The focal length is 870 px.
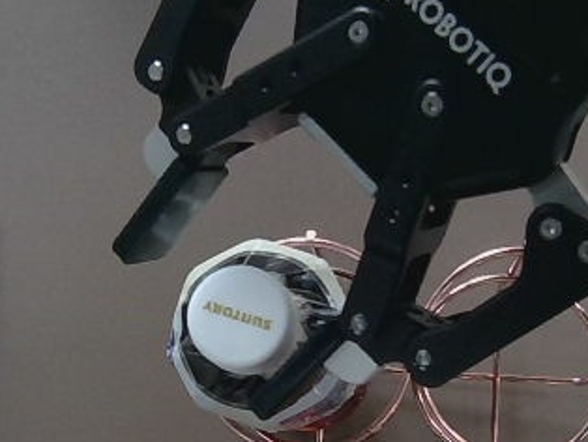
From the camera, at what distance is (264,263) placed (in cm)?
26.0

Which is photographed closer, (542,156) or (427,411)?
(542,156)

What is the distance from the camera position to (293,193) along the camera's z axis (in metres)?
0.483

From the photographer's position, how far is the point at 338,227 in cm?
47.7

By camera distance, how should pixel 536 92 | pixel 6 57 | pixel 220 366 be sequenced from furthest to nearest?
pixel 6 57
pixel 220 366
pixel 536 92

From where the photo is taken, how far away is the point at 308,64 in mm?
201

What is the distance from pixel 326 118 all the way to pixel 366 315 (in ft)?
0.157

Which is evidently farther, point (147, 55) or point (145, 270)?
point (145, 270)

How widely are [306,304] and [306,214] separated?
0.231 m

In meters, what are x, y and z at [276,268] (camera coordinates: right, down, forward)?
(-0.005, 0.014, 0.260)

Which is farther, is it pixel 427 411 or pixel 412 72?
pixel 427 411

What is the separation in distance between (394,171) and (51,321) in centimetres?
31.6

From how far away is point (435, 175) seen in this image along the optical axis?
197 millimetres

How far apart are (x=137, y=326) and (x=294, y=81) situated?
0.289m

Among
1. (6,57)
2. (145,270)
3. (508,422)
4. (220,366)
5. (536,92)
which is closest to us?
(536,92)

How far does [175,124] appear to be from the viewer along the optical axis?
0.222 meters

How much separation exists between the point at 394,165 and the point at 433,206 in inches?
0.53

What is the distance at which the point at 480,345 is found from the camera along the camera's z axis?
203mm

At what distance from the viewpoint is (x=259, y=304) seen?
0.800ft

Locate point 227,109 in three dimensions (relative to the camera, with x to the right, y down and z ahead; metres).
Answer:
(-0.016, -0.026, 0.213)

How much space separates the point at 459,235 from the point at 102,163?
0.660ft

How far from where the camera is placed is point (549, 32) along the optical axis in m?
0.182

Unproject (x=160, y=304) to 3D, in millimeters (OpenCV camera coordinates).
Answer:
(-72, 45, 468)
